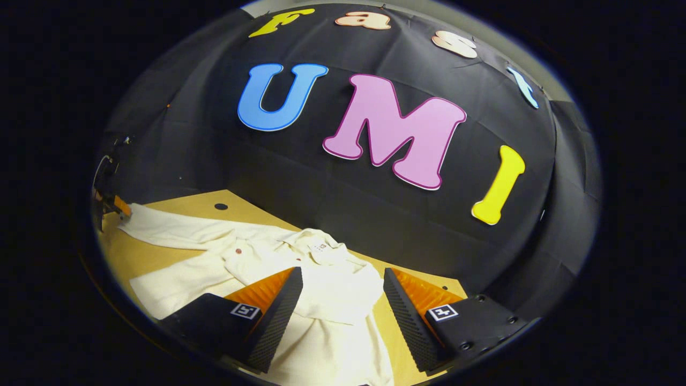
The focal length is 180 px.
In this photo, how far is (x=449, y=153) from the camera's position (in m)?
0.398

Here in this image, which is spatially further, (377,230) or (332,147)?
(377,230)

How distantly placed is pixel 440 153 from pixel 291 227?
1.835ft

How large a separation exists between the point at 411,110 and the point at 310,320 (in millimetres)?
598

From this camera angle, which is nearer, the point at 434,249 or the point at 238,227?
the point at 238,227

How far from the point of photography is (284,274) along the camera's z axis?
0.122 metres

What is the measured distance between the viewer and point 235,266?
291mm

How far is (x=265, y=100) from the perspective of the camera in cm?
43.9

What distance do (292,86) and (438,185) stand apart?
0.555 m

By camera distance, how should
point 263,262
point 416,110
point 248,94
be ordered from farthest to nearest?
point 248,94, point 416,110, point 263,262

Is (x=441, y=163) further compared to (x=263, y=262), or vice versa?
(x=441, y=163)

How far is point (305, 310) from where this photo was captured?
0.813 feet

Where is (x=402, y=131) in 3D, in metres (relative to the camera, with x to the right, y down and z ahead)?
(0.152, -0.199, 0.404)

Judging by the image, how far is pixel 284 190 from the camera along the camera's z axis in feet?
1.825

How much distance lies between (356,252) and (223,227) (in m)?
0.454

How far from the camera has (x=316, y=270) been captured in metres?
0.393

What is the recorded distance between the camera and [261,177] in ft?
1.832

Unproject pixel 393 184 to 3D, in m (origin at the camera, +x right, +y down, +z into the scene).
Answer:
(0.134, -0.042, 0.458)

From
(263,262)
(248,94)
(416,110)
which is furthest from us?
(248,94)

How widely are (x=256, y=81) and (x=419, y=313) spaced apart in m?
0.725

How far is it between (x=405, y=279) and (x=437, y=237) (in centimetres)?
45.3

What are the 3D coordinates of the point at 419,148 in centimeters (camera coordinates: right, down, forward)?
(19.9, -14.7, 41.0)

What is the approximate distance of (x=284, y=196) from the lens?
56.8 centimetres
